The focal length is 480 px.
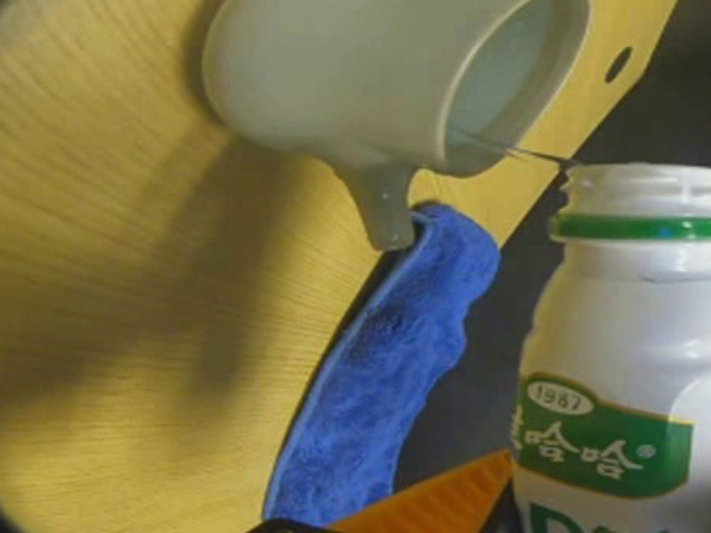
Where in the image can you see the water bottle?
[643,399]

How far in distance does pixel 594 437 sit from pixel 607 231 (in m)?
0.04

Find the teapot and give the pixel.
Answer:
(401, 64)

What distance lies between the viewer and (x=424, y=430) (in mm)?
464

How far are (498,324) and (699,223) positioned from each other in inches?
16.56

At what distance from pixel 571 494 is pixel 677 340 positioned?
0.148ft

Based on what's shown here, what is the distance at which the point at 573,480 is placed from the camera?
0.08m

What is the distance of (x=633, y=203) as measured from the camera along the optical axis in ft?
0.24

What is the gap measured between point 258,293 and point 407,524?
0.15 m

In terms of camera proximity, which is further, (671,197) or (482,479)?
(482,479)

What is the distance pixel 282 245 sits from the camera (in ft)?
0.72

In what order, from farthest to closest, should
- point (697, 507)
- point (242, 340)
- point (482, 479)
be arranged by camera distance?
1. point (242, 340)
2. point (482, 479)
3. point (697, 507)

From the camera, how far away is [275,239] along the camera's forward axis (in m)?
0.21

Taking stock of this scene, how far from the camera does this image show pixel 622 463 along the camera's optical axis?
2.81 inches

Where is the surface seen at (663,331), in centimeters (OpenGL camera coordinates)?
(5.3, -1.3, -6.9)

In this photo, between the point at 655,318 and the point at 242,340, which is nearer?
the point at 655,318

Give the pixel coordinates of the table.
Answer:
[120, 321]

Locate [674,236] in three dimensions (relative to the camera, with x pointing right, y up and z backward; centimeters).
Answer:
(5.5, 0.7, -6.9)

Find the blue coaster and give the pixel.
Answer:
(378, 368)

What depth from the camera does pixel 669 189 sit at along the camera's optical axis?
2.83 inches

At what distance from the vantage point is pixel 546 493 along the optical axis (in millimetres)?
88
